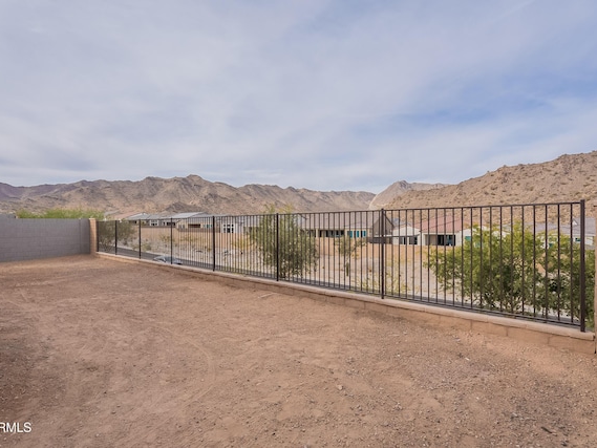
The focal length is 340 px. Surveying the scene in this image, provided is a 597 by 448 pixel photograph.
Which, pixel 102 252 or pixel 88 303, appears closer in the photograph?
pixel 88 303

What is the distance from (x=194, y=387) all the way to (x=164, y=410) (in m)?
0.45

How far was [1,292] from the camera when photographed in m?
8.20

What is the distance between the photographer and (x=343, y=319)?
5664 mm

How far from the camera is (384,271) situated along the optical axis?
6119mm

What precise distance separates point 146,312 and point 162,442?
14.4 ft

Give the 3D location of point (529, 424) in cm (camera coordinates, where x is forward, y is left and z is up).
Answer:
(271, -183, -159)

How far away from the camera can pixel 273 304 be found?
267 inches

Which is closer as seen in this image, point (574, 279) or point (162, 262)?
point (574, 279)

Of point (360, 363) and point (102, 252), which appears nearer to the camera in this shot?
point (360, 363)

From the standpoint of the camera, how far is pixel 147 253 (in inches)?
556

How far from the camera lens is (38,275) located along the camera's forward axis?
1110 cm

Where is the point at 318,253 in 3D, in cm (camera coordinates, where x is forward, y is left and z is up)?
(871, -51, -77)

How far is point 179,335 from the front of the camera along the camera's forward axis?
5067 mm

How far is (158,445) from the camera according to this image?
8.10 feet

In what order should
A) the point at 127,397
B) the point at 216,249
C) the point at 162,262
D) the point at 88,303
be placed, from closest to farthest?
the point at 127,397, the point at 88,303, the point at 216,249, the point at 162,262

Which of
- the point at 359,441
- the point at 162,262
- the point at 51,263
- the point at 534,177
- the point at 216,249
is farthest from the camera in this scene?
the point at 534,177

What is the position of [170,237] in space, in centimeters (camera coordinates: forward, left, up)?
(1198, 459, -50)

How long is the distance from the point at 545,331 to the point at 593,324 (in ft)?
2.59

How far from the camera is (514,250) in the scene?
5939 millimetres

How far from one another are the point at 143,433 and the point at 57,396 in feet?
4.11

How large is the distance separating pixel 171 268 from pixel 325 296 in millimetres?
6634

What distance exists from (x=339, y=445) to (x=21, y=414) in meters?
2.71
